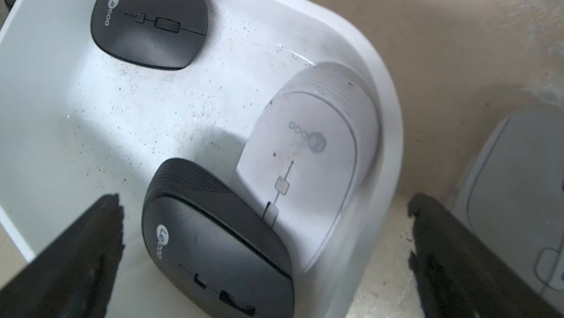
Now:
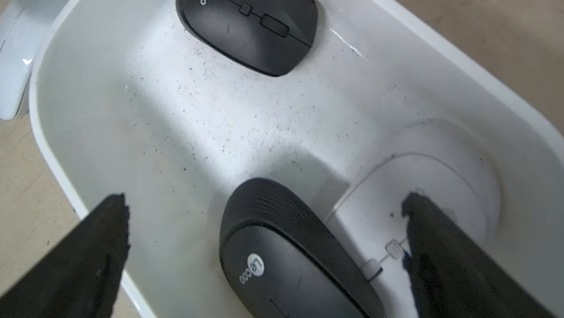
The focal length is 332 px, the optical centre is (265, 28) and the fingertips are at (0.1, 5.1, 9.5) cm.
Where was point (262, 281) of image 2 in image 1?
[170, 249]
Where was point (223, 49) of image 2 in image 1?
[133, 59]
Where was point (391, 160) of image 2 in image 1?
[270, 106]
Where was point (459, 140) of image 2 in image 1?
[333, 73]
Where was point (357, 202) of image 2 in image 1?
[250, 154]
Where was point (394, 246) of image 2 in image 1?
[280, 182]
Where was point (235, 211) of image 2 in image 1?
[148, 194]
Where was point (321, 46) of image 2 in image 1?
[218, 33]
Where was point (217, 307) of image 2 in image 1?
[146, 292]
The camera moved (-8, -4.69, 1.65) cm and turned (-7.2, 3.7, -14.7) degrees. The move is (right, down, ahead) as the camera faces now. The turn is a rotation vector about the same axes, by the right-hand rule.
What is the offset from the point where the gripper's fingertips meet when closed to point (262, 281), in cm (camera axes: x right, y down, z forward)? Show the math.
Same point in image 1: (170, 249)
Lens distortion: small
Corrected for the turn = (170, 249) rotated by (7.2, -3.7, 14.7) degrees = (108, 166)
Disparity in x = 108 - 262 = -154 px
Pixels from centre = 108 - 265 = -157 px
Depth = (focal length × move right - pixels from centre × move ahead) / disparity = (332 × (-8) - (-157) × 1.65) / (-154) = (-2656 - (-259.05)) / (-154) = -2396.95 / (-154) = 15.6 cm
Right of the camera ≈ -0.1 cm
Down from the camera ≈ 11.1 cm
Offset = (right, down, depth) - fingertips = (-0.1, 11.1, 15.6) - (0.1, 5.1, 9.5) = (-0.2, 6.0, 6.1) cm
Between the fingers? no
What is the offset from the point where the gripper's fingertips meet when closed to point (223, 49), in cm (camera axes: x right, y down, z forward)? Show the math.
Same point in image 1: (133, 59)
Lens distortion: small
Corrected for the turn = (133, 59) rotated by (7.2, -3.7, 14.7) degrees = (109, -20)
Disparity in x = 109 - 223 = -114 px
Pixels from centre = 109 - 265 = -156 px
Depth = (focal length × move right - pixels from centre × move ahead) / disparity = (332 × (-8) - (-156) × 1.65) / (-114) = (-2656 - (-257.4)) / (-114) = -2398.6 / (-114) = 21.0 cm
Right of the camera = (x - centre x) × depth / focal length = (223 - 265) × 21.0 / 332 = -2.7 cm
Down from the camera = (y - centre y) × depth / focal length = (49 - 28) × 21.0 / 332 = 1.3 cm
Offset = (right, down, depth) - fingertips = (-2.7, 1.3, 21.0) - (0.1, 5.1, 9.5) = (-2.8, -3.8, 11.5) cm
Between the fingers? no
